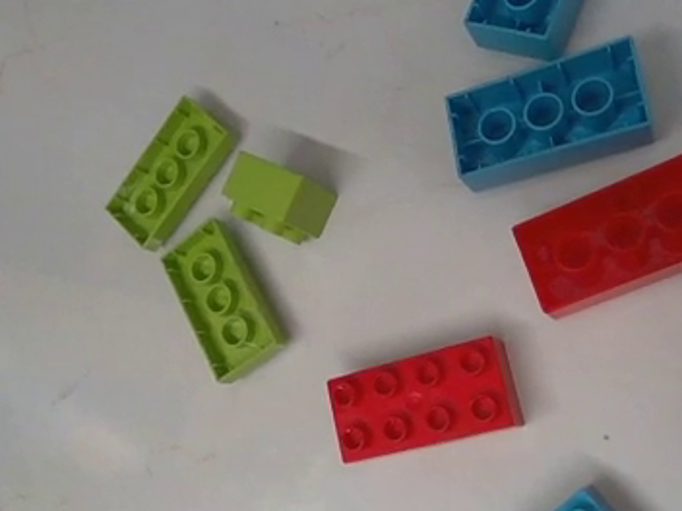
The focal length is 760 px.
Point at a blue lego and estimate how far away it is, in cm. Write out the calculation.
Position in the image: (576, 109)
Opposite edges: (455, 143), (644, 88)
Span in the image = sqrt((644 - 455)^2 + (143 - 88)^2) = 197 px
Actual span ≈ 6.3 cm
Distance = focal length * actual span / span in the image = 760 * 6.3 / 197 = 24.3 cm
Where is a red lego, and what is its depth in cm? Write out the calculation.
Position in the image: (671, 215)
Opposite edges: (612, 185), (649, 279)
Span in the image = sqrt((649 - 612)^2 + (279 - 185)^2) = 101 px
Actual span ≈ 3.2 cm
Distance = focal length * actual span / span in the image = 760 * 3.2 / 101 = 24.1 cm
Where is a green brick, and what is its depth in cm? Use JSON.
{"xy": [227, 306], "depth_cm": 31.3}
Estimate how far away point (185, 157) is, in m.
0.332
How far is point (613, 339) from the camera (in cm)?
25.8
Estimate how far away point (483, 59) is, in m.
0.289
